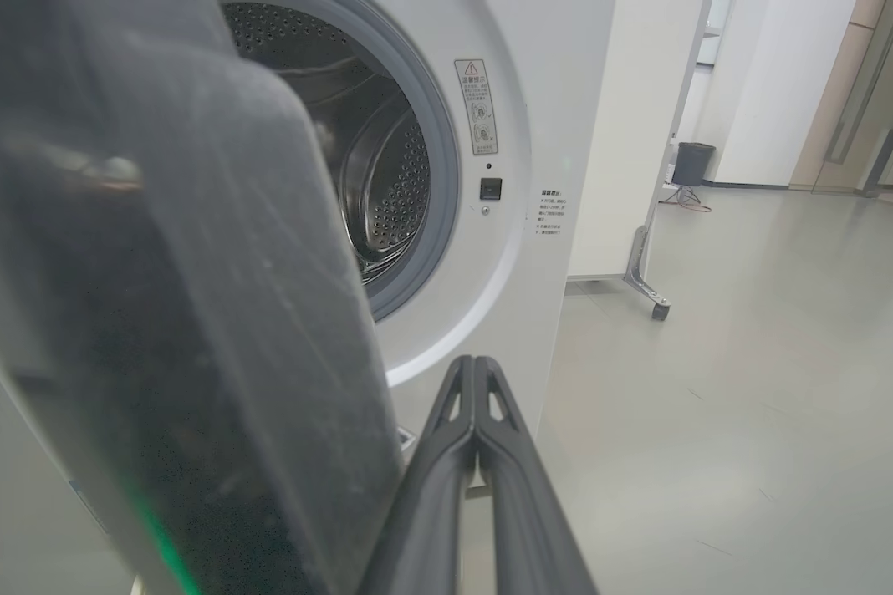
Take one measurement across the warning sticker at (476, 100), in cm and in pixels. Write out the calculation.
Actual span ≈ 8.5 cm
Opposite edges: (468, 60), (488, 155)
Span in the image = √((488 - 468)² + (155 - 60)²) = 97 px
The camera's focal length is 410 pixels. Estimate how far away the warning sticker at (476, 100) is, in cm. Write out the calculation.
Depth = focal length · actual span / span in the image = 410 · 8.5 / 97 = 35.9 cm
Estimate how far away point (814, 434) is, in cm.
82.9
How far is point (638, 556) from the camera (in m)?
0.588
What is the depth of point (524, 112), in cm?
38.7
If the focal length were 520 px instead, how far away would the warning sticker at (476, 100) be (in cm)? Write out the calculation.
Depth = focal length · actual span / span in the image = 520 · 8.5 / 97 = 45.6 cm
